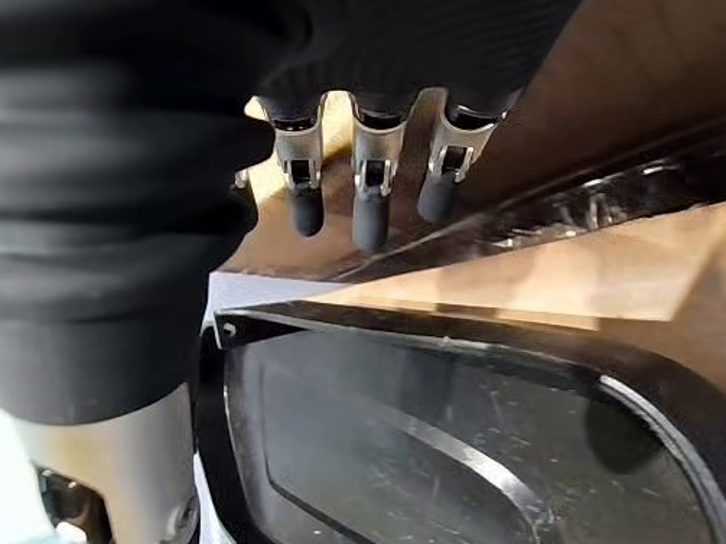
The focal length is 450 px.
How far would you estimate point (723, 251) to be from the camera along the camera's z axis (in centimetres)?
13.0

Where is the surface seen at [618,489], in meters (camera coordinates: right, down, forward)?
(0.071, 0.061, 0.130)

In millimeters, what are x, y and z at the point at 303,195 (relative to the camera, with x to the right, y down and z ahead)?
(-21, -27, 163)

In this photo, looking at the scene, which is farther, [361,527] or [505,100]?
[361,527]

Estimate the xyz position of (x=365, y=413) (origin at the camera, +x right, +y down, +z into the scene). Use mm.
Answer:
(1, 69, 219)

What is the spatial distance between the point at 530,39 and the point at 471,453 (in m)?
0.141

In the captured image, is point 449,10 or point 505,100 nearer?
point 449,10

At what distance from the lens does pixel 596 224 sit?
174mm

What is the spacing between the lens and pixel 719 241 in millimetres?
131

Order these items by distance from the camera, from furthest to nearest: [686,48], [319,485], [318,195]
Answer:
1. [319,485]
2. [318,195]
3. [686,48]

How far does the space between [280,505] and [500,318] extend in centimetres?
20.1

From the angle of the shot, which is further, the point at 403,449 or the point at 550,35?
the point at 403,449

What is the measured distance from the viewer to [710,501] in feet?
0.273

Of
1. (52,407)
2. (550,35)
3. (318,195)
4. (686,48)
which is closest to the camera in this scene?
(52,407)

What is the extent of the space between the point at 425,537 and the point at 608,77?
0.585 ft

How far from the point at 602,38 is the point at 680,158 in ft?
0.205

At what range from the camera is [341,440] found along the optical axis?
23.5 cm

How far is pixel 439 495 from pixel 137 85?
184 millimetres

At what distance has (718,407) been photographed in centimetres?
10.5

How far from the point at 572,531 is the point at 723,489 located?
0.225 ft

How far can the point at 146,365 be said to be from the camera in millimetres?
62

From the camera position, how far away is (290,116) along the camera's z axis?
0.401 ft

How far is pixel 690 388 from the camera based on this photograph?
102 millimetres
